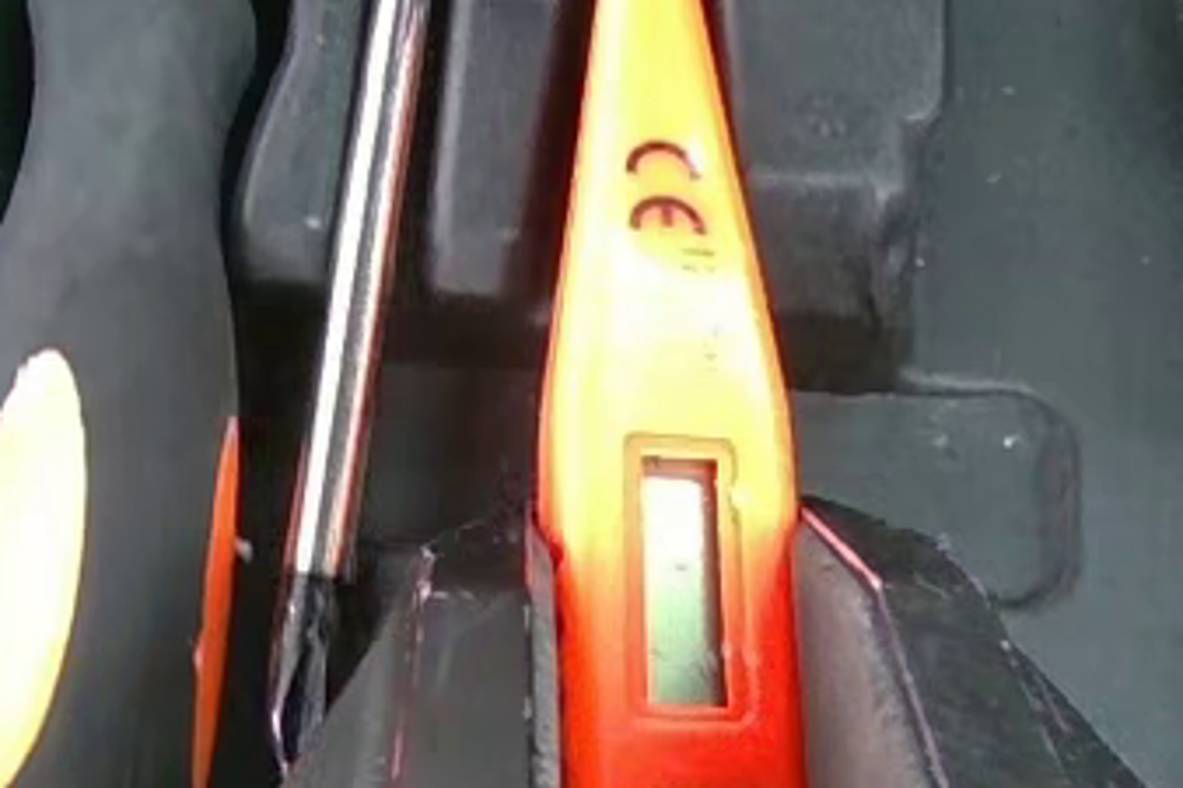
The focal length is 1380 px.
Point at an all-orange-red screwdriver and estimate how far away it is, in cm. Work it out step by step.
Position in the image: (652, 509)
Edges: (540, 506), (795, 499)
Apparent span = √((795 - 540)² + (506 - 499)²) = 255 px
Physical span ≈ 1.7 cm
Distance from the camera = focal length · physical span / apparent span = 1380 · 1.7 / 255 = 9.2 cm
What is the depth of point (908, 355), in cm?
11.9
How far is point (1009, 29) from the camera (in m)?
0.13
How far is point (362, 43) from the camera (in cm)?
11.3
